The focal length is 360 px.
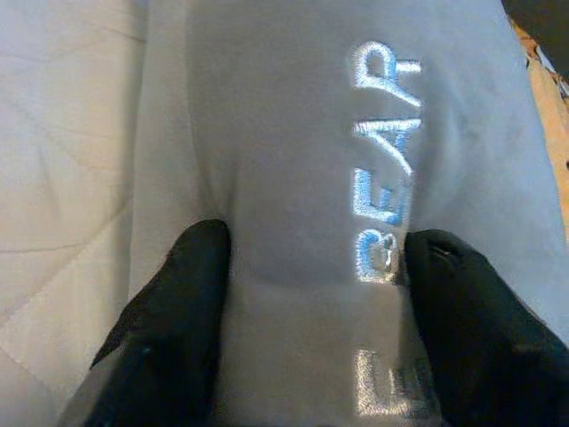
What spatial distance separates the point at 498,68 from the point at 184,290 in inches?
4.64

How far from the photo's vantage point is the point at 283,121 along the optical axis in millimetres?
91

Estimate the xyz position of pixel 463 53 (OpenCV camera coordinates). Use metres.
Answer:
(0.054, -0.050, 0.110)

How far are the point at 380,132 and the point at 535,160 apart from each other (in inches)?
2.44

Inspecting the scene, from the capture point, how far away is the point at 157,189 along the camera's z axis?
113 millimetres

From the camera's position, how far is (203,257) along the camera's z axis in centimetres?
8.0

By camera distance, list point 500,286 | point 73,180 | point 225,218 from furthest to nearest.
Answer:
point 73,180, point 225,218, point 500,286

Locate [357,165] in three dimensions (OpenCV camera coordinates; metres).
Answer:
(0.017, -0.012, 0.088)

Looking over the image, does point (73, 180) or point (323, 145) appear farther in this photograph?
point (73, 180)

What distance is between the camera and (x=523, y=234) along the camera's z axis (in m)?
0.111

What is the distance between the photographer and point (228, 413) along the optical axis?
0.074m

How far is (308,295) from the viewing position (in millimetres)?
79

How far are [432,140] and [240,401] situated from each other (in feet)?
0.276

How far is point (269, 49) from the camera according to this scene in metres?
0.097

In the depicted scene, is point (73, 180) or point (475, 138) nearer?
point (475, 138)

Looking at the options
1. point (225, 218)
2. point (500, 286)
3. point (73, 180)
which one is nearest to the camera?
point (500, 286)

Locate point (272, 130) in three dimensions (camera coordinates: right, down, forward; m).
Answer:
(-0.004, -0.021, 0.091)

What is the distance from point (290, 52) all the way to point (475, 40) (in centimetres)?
6.2

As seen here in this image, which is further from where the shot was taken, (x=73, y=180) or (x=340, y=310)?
(x=73, y=180)

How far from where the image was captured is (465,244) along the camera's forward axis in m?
0.081

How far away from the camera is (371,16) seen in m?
0.097

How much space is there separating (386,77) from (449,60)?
27 millimetres

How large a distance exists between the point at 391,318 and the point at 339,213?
0.026 metres
